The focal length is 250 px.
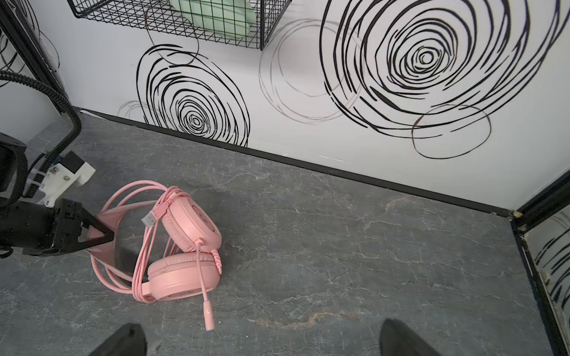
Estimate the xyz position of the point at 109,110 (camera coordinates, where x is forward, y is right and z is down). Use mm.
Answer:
(701, -518, -185)

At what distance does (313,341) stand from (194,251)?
0.706ft

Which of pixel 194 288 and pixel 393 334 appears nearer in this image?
pixel 393 334

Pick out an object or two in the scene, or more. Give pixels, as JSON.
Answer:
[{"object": "pink cable", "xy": [142, 262]}]

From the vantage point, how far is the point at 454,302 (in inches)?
16.73

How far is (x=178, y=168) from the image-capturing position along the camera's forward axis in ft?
1.85

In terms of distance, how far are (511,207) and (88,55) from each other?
3.369ft

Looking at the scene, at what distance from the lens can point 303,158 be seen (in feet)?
2.08

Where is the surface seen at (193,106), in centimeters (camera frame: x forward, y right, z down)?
(62.4, -23.5, -16.8)

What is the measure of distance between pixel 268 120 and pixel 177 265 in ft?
1.23

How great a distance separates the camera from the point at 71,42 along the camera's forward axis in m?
0.59

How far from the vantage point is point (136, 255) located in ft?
1.39

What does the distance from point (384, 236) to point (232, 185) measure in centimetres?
32.0

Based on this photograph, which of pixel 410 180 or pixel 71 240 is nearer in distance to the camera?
pixel 71 240

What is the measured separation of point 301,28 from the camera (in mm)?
450

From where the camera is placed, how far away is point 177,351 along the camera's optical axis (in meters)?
0.34

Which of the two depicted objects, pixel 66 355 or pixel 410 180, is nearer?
pixel 66 355

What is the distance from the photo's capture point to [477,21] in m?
0.39
